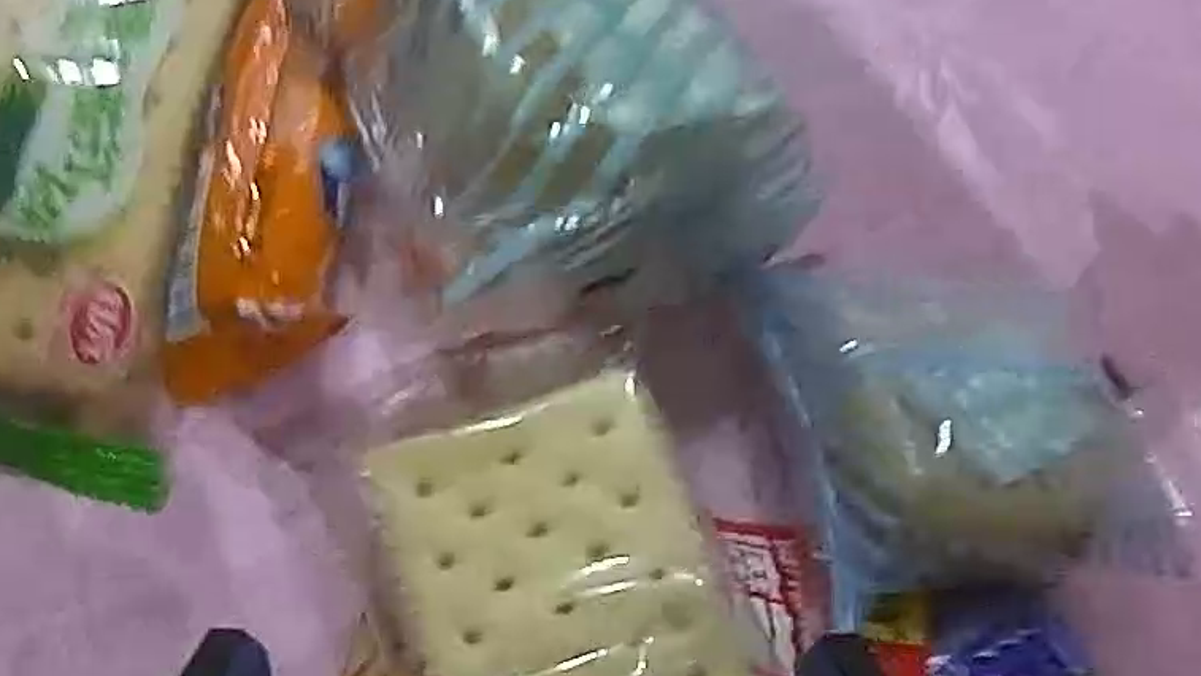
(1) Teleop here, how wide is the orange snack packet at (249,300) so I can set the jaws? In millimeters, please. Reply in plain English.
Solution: I'd estimate 24 mm.
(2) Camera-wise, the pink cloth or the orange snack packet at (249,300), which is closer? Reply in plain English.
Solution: The orange snack packet is the nearer one.
